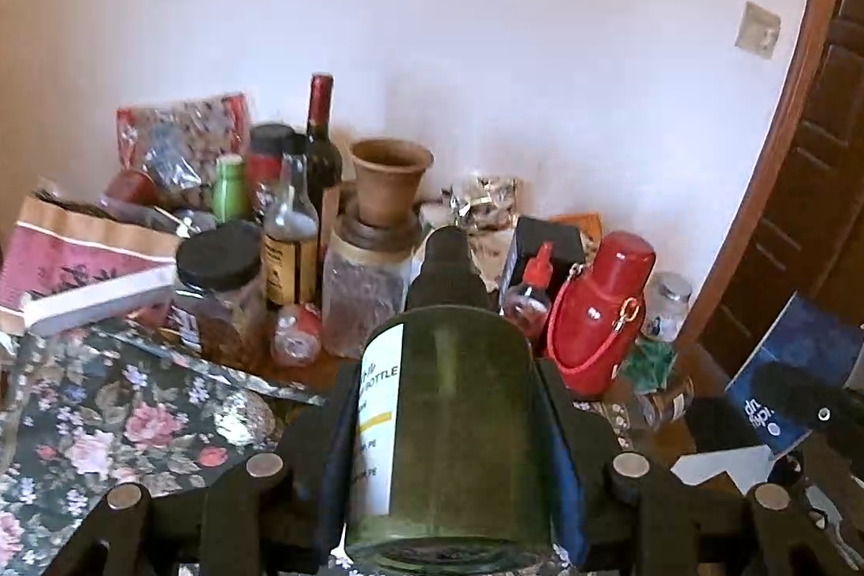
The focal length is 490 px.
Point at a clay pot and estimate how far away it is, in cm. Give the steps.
Location: (389, 165)
Endpoints: (390, 138), (401, 224)
Span in the image = √((401 − 390)² + (224 − 138)²) = 87 px
Physical span ≈ 9.1 cm
Depth = focal length × physical span / span in the image = 490 × 9.1 / 87 = 51.3 cm
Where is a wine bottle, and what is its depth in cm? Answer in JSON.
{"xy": [323, 154], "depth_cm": 56.0}
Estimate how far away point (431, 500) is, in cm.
7.3
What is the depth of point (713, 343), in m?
1.80
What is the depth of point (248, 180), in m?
0.61
